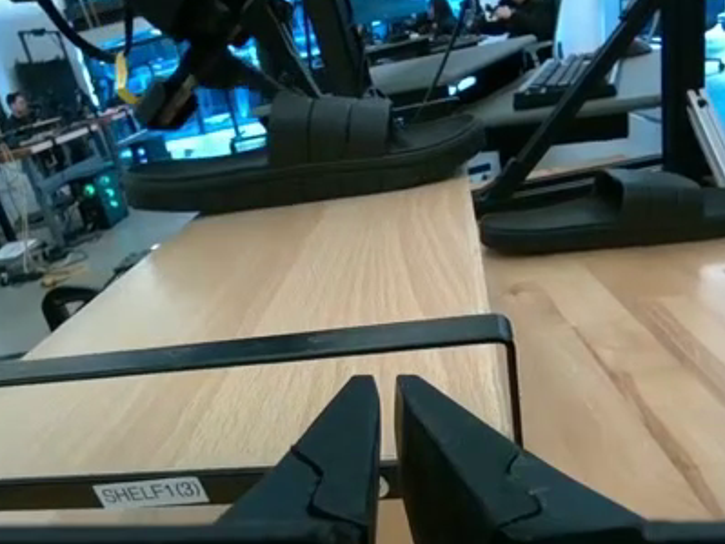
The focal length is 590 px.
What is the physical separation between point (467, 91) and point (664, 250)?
0.734m

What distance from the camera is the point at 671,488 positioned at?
0.309 m

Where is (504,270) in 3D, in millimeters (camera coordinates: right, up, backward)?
(143, 1, -609)

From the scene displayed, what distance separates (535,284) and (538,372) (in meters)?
0.152

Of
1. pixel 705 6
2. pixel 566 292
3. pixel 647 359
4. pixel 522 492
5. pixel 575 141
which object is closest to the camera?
pixel 522 492

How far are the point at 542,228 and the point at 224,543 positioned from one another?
2.029ft

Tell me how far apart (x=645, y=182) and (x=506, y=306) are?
19.7 cm

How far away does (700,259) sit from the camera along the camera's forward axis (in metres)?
0.547

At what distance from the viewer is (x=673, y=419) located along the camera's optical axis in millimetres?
358

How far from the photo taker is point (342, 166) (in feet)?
1.423

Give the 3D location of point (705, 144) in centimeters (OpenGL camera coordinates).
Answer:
(38.6, 14.3, -68.9)

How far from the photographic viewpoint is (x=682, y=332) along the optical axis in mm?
442

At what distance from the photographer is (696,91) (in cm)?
70.1

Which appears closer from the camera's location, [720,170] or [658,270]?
[658,270]

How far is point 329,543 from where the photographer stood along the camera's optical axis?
0.035 m

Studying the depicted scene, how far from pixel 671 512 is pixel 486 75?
1.117 metres

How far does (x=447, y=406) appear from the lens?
90 millimetres

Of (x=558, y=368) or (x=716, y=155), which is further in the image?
(x=716, y=155)

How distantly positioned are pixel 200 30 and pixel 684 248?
0.471 metres

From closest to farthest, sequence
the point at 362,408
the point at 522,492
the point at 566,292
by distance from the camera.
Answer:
the point at 522,492 < the point at 362,408 < the point at 566,292

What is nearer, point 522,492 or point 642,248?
point 522,492

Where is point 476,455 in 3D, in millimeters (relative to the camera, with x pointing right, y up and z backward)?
(14, -23, -73)

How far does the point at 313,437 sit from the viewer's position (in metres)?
0.078
